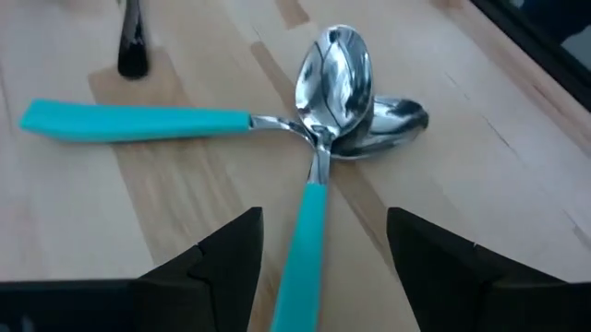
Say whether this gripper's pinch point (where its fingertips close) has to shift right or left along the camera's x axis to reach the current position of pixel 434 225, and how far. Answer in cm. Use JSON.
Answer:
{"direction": "right", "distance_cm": 3.0}

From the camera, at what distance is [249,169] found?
5.82 inches

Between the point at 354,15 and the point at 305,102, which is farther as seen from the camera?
the point at 354,15

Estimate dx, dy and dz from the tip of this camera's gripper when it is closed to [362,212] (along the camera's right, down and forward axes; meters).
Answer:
(0.020, 0.001, 0.031)

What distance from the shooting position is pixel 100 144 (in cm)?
15.3

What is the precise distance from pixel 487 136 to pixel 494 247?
5.7 cm

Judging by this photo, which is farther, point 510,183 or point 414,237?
point 510,183

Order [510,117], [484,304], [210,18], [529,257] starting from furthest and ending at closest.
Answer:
[210,18], [510,117], [529,257], [484,304]

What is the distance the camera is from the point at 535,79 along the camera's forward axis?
16.8cm

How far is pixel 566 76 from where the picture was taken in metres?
0.168

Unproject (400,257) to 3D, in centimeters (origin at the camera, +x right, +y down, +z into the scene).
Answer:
(3.2, 2.8, 9.5)

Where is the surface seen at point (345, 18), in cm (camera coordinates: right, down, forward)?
(2.9, -9.3, 18.4)

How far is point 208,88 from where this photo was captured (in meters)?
0.165

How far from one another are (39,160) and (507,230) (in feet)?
0.756

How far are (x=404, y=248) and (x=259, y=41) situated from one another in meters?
0.143

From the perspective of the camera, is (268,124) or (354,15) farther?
(354,15)

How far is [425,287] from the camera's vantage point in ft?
0.265

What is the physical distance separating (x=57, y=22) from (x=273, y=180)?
0.170m

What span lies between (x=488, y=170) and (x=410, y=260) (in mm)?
90

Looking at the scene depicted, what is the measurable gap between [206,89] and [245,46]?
0.036 meters

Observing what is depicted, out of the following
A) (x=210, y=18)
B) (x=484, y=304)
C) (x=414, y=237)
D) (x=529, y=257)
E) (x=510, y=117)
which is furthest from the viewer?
(x=210, y=18)

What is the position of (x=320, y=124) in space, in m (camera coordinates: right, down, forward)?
(0.010, -0.021, 0.137)

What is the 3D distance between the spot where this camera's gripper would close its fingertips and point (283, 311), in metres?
0.039

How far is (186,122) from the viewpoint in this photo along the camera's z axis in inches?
5.62

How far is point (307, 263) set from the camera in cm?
11.9

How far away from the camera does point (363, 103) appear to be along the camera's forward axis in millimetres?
137

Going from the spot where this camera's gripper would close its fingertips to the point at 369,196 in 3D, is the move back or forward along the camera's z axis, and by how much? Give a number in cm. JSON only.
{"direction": "forward", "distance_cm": 3.3}
